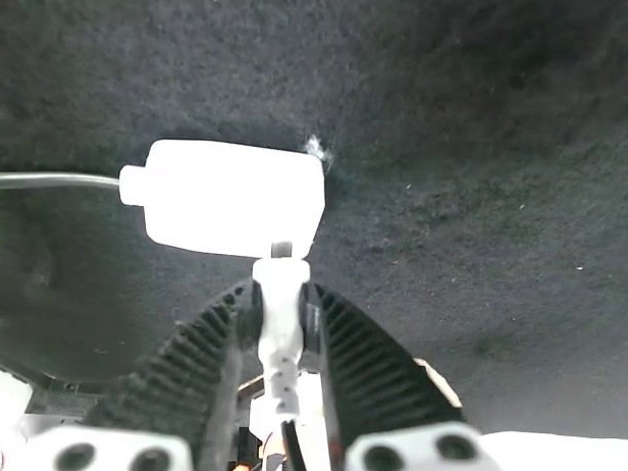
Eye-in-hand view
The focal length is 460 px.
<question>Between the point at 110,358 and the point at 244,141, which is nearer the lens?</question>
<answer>The point at 244,141</answer>
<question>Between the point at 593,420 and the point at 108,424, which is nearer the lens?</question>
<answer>The point at 108,424</answer>
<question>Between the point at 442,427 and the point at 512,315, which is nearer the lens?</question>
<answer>The point at 442,427</answer>
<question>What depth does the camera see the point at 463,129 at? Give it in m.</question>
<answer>0.128 m</answer>
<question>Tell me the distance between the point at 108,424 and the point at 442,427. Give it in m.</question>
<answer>0.057 m</answer>
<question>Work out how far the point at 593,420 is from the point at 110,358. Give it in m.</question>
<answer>0.287 m</answer>
